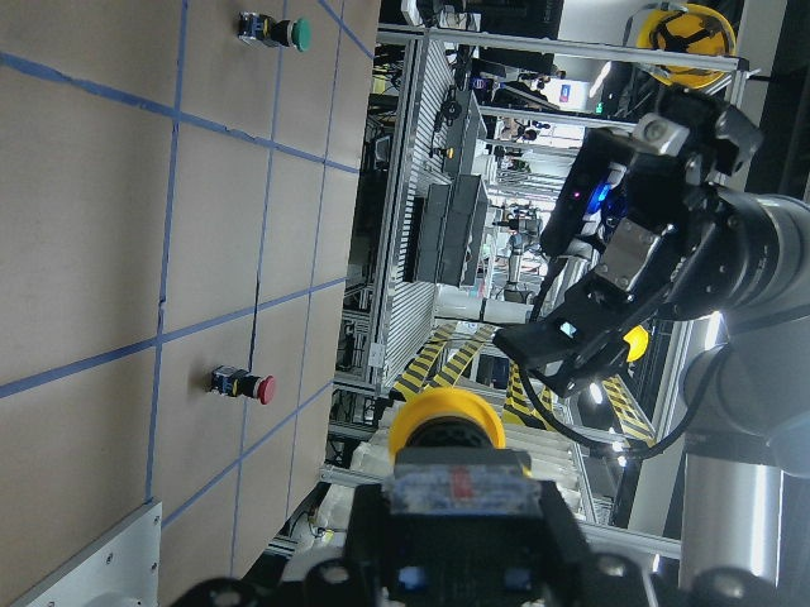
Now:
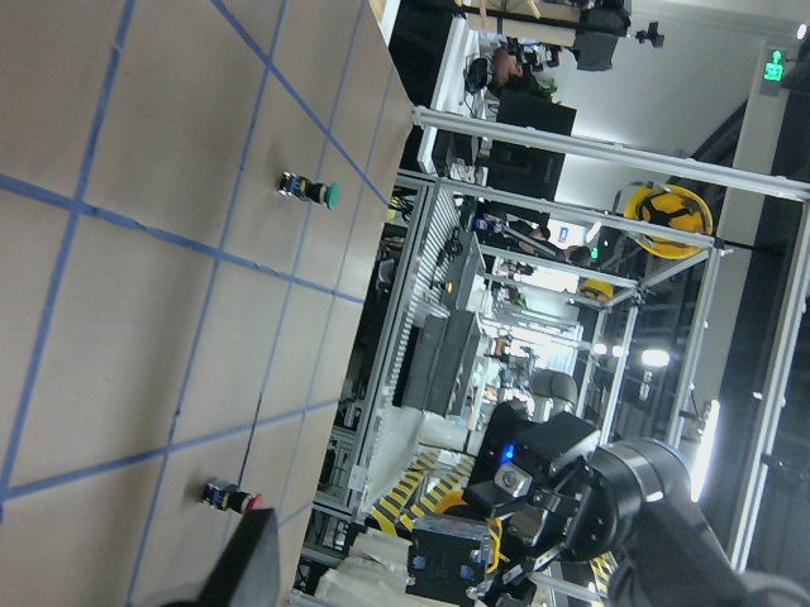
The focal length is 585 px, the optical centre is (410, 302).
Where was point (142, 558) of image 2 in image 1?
[154, 452]
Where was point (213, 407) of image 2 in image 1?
[204, 292]
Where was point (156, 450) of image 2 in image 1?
[145, 341]
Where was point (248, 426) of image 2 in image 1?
[249, 310]
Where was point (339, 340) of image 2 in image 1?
[337, 214]
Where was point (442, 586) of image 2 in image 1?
moved
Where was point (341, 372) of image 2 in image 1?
[344, 249]
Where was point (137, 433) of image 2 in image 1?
[118, 324]
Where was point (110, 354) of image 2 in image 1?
[63, 237]
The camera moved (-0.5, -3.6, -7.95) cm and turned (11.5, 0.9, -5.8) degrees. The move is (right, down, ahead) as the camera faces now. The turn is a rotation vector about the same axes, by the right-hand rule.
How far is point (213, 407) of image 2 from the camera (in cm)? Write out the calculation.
In image 1: (204, 292)
Lens distortion: small
Corrected for the turn = (204, 292) rotated by (-11.5, -0.9, 5.8) degrees = (187, 389)
Parallax in x = 187 − 213 = -26 px
Pixels from centre = 187 − 410 = -223 px
Depth = (focal length × move right − pixels from centre × move ahead) / parallax = (585 × (-0.5) − (-223) × (-7.95)) / (-26) = (-292.5 − 1772.85) / (-26) = -2065.35 / (-26) = 79.4 cm
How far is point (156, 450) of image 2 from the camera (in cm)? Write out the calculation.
In image 1: (145, 341)
Lens distortion: small
Corrected for the turn = (145, 341) rotated by (-11.5, -0.9, 5.8) degrees = (117, 434)
Parallax in x = 117 − 156 = -39 px
Pixels from centre = 117 − 410 = -293 px
Depth = (focal length × move right − pixels from centre × move ahead) / parallax = (585 × (-0.5) − (-293) × (-7.95)) / (-39) = (-292.5 − 2329.35) / (-39) = -2621.85 / (-39) = 67.2 cm
